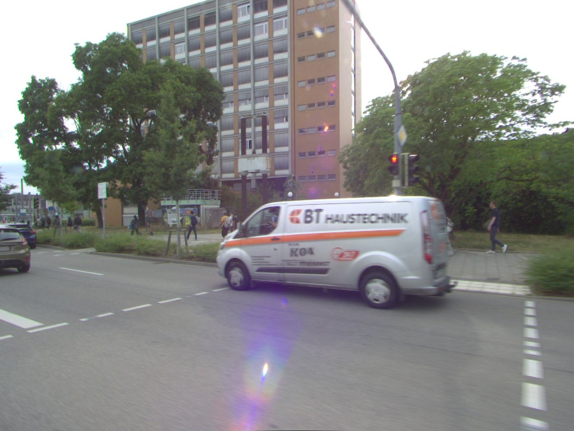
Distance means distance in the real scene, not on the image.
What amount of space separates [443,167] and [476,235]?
9.77 meters

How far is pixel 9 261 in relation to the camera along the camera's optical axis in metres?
9.98

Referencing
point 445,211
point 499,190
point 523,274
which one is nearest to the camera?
point 445,211

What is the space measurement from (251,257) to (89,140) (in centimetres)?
3303

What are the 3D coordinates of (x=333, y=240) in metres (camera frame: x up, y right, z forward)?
(-0.46, 0.88, 6.64)

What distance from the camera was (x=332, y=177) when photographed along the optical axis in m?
54.0

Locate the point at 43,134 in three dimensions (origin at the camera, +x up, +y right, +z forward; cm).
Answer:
(845, -2655, 3940)

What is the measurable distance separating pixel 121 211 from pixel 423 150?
53.3 metres

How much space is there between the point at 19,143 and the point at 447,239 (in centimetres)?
4804

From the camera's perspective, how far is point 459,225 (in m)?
6.33

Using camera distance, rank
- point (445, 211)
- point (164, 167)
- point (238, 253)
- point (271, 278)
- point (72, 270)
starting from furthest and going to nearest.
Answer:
point (164, 167)
point (72, 270)
point (238, 253)
point (271, 278)
point (445, 211)

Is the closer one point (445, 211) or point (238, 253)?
point (445, 211)

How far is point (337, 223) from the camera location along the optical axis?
6675mm

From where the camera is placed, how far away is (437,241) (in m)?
5.73

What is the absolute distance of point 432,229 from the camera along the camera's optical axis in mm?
5802

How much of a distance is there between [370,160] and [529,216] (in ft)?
45.6

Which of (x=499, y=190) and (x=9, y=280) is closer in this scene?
(x=9, y=280)

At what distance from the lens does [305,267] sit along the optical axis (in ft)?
22.9

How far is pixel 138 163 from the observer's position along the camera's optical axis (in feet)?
115

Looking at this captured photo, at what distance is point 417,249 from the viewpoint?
19.3 ft

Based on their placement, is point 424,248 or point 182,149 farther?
point 182,149

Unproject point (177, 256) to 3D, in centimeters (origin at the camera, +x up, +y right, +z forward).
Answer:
(-158, -435, 1411)

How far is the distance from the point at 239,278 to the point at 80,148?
35.1 meters
